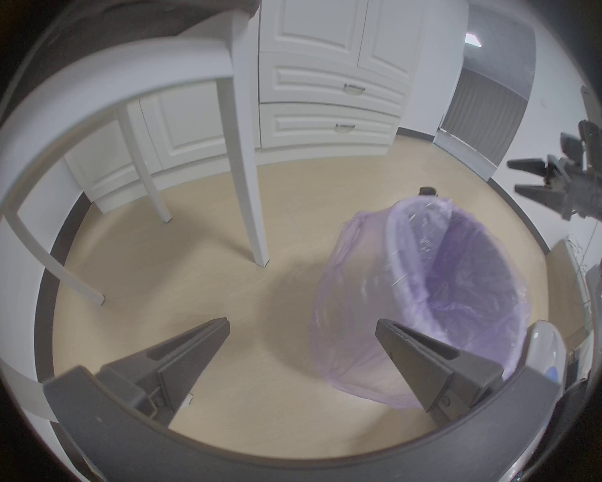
<question>the spot at pixel (x=394, y=228) vs the spot at pixel (x=181, y=214), which is further away
(A) the spot at pixel (x=181, y=214)
(B) the spot at pixel (x=394, y=228)</question>
<answer>A</answer>
<question>the spot at pixel (x=390, y=274) vs the spot at pixel (x=299, y=247), which is further away
(A) the spot at pixel (x=390, y=274)
(B) the spot at pixel (x=299, y=247)</question>
<answer>B</answer>
<question>the spot at pixel (x=304, y=384) vs the spot at pixel (x=171, y=128), which is further away
(A) the spot at pixel (x=171, y=128)
(B) the spot at pixel (x=304, y=384)</question>
<answer>A</answer>
<question>Estimate the real-world distance between the spot at pixel (x=304, y=384) and the spot at pixel (x=394, y=228).
(A) 50.9cm
(B) 88.4cm
(C) 29.4cm</question>
<answer>C</answer>
<question>Using depth, how far is the spot at pixel (x=390, y=274) from the spot at pixel (x=299, y=247)?
(A) 136.6cm
(B) 15.2cm
(C) 31.6cm
(D) 65.7cm</question>
<answer>C</answer>
